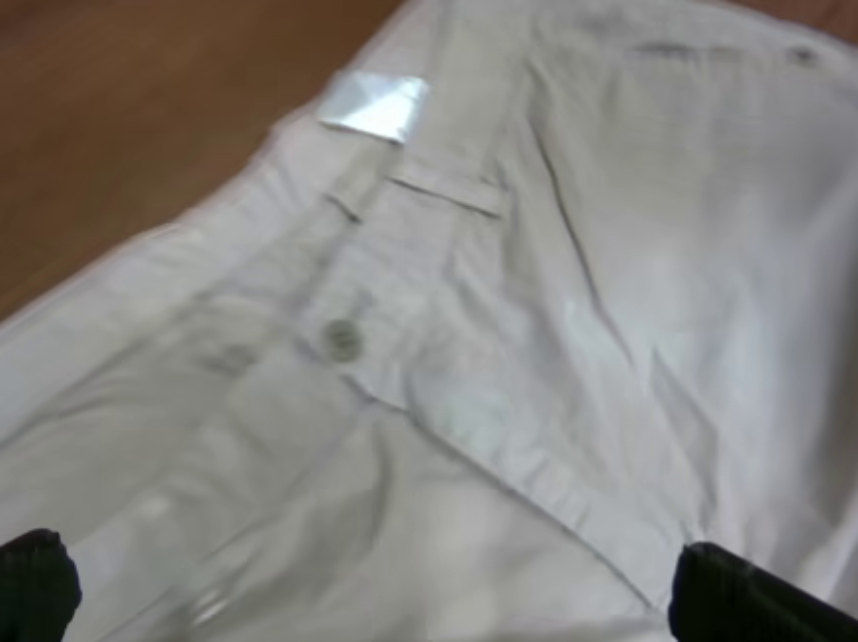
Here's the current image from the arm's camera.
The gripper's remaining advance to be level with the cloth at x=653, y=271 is 19.4 cm.
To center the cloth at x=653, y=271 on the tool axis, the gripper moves 12.3 cm right and 2.3 cm down.
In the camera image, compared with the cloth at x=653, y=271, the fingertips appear lower.
